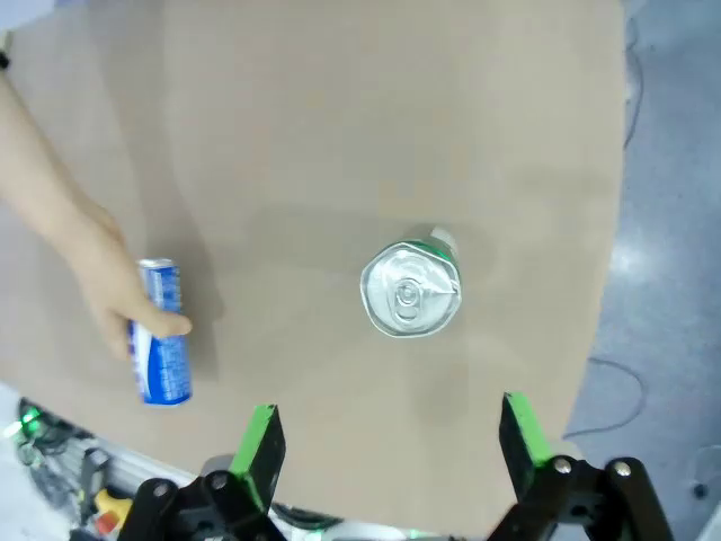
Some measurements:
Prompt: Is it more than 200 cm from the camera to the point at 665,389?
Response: No.

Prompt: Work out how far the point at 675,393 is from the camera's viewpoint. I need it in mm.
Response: Roughly 978 mm from the viewpoint.

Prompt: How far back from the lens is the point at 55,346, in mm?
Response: Roughly 514 mm from the viewpoint.

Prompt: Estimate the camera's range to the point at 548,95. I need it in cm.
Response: It's roughly 27.7 cm from the lens.

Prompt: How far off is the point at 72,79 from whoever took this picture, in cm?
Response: I'd estimate 39.5 cm.

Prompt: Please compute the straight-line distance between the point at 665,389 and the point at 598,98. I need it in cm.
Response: roughly 117.5 cm

